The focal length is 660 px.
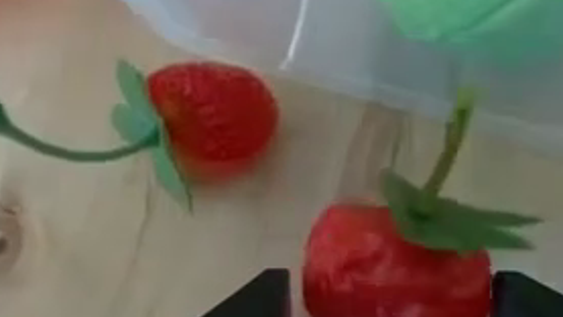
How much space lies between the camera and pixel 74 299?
0.128 metres

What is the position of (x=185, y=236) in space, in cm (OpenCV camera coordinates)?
(-1.8, 1.5, 12.9)

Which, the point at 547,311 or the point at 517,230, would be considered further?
the point at 517,230

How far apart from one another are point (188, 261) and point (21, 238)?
33 mm

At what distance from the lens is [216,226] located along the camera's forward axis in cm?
12.9

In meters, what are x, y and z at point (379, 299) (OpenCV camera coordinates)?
(0.015, 0.022, 0.102)

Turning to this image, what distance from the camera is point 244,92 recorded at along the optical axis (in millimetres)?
121

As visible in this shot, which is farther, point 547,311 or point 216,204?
point 216,204

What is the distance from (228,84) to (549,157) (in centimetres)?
6.4

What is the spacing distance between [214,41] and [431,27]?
0.167 feet

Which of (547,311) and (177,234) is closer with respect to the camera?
(547,311)

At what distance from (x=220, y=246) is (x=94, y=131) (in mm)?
35

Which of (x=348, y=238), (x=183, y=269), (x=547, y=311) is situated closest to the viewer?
(x=547, y=311)

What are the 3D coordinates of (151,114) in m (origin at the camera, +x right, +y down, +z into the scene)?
(-0.023, -0.008, 0.120)

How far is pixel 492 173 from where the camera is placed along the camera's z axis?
5.00 inches

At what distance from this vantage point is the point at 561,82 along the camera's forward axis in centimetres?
12.7

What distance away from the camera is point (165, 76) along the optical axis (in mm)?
123

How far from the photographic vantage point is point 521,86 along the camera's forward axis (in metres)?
0.129

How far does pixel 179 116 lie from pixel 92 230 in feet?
0.102

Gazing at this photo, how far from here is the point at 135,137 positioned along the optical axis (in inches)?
4.99

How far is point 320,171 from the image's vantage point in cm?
13.0

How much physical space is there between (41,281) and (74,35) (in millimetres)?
51

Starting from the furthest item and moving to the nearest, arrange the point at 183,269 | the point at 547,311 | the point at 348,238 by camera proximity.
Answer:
the point at 183,269
the point at 348,238
the point at 547,311
